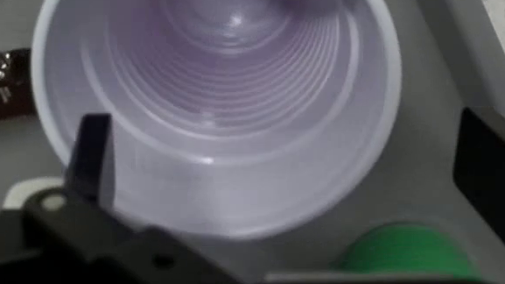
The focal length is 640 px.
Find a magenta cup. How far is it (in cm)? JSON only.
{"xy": [215, 34], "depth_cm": 27.9}
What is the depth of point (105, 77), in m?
0.20
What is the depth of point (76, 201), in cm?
11.2
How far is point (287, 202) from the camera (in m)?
0.18
